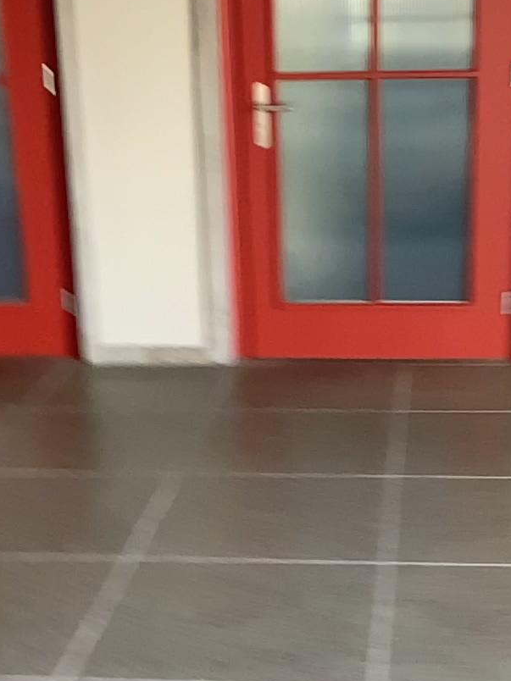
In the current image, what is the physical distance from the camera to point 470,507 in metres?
3.83

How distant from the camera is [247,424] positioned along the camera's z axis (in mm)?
4691

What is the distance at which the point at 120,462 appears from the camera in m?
4.34

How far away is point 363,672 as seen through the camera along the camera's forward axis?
292cm

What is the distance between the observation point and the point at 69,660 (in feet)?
9.96
